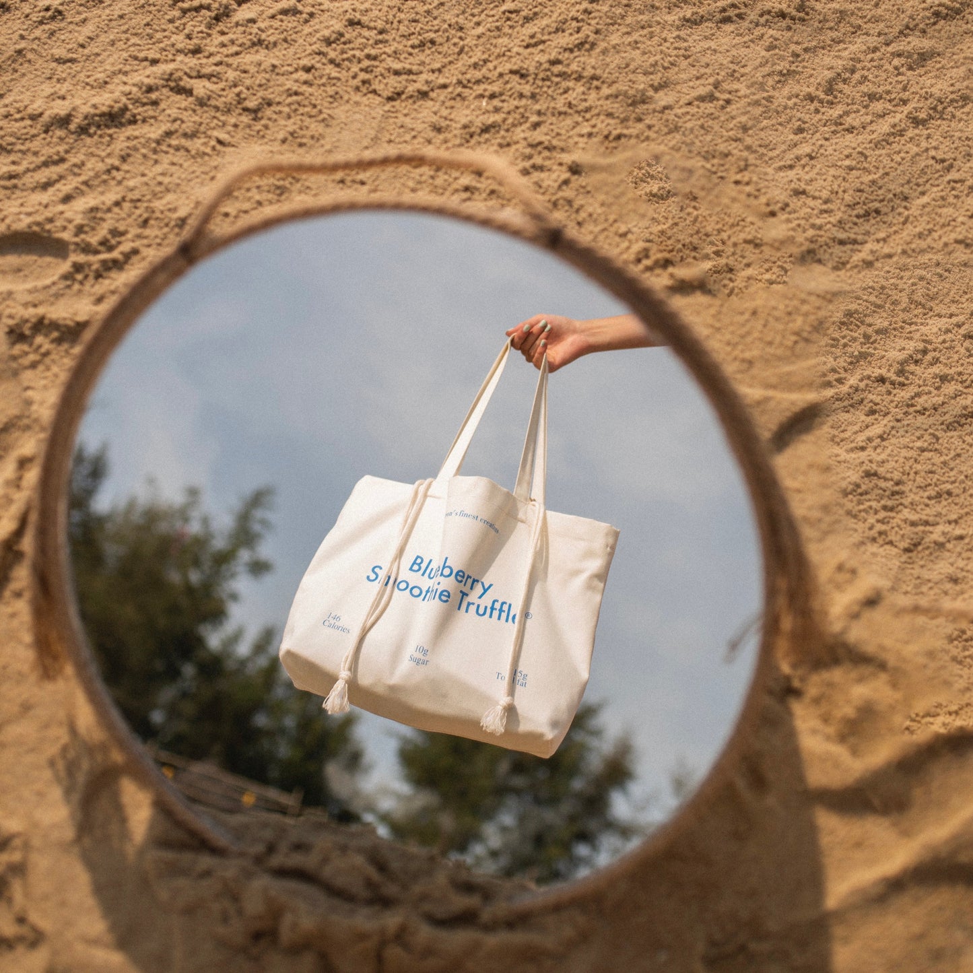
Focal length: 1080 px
Which of the point at 557,123 and the mirror frame is at the front, depth-wise? Answer in a sentence. The nearer to the camera, of the point at 557,123 and the mirror frame, is the mirror frame.
Need depth of the point at 53,783 from the camera. In millimeters, please. Answer in a sentence. Relative to the camera, the point at 53,783 sits at a depth of 905mm.
Quick sanity check: the point at 557,87 more than 800mm out from the camera? Reply YES or NO. YES
Give me the range from the camera to the point at 904,197. In millimeters, please. Answer in a sentence. The point at 904,197 has a depth from the camera of 1013mm.
Estimate the true distance between the point at 557,123 and the mirror frame seen at 522,227. In millimeters, please. Answer in a sentence. The Euclidean distance from the point at 557,123 to the mirror frame seen at 522,227 measures 209mm.
